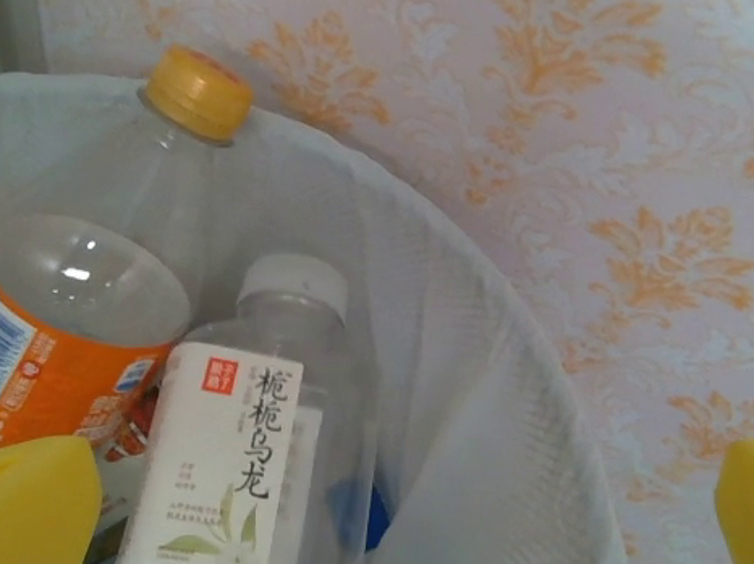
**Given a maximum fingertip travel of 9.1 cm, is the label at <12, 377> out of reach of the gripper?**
Yes

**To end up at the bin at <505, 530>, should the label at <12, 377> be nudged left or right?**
Right

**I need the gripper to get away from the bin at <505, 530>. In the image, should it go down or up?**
Up

